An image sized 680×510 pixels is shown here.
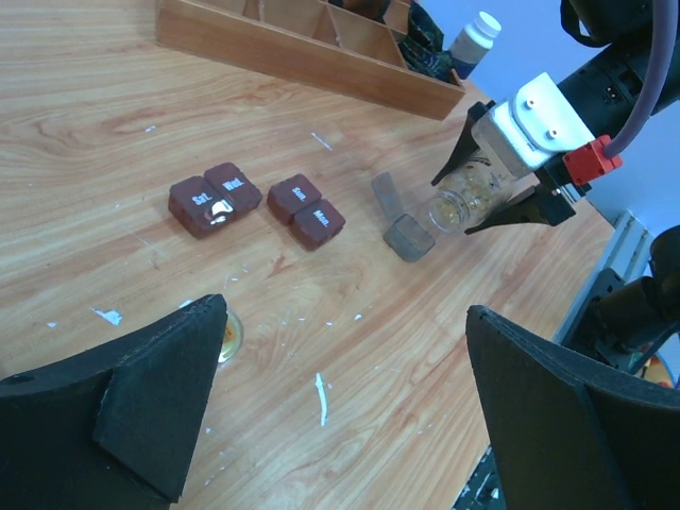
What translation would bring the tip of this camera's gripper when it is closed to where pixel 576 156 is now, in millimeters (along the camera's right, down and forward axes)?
(118, -71, 61)

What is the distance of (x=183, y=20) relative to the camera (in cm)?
36.0

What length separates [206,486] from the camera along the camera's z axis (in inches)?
8.55

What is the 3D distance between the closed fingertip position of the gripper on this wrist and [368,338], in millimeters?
170

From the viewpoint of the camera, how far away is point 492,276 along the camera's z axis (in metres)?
0.421

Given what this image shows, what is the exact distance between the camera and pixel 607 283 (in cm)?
50.5

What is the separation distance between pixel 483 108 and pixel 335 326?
0.598 ft

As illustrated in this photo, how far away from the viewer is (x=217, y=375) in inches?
9.81

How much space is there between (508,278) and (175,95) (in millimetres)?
362

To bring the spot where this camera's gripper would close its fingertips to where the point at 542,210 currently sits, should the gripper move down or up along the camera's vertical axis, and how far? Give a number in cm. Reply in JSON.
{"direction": "up", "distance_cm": 5.1}

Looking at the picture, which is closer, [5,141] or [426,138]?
[5,141]

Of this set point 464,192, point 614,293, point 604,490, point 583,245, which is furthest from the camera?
point 583,245

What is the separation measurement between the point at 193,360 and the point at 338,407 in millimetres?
172

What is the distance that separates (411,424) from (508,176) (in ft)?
0.587

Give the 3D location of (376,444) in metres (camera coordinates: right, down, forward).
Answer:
(0.020, 0.122, 0.272)

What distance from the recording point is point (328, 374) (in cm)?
28.2

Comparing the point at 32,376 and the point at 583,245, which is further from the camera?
the point at 583,245

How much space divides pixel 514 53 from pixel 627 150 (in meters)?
0.240

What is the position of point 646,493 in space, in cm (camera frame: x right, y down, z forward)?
(4.5, 3.5, 6.2)

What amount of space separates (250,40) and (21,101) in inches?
7.72

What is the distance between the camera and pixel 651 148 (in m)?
0.623

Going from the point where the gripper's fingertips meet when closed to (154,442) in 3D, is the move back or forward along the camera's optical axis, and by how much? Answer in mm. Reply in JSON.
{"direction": "back", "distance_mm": 51}

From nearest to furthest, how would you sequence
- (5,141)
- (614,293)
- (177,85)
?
(5,141)
(177,85)
(614,293)

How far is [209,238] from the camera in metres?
0.296

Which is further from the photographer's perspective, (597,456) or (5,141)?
(5,141)

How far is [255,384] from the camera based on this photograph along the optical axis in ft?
0.843

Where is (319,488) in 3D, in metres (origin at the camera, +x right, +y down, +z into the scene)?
(-0.016, 0.135, 0.242)
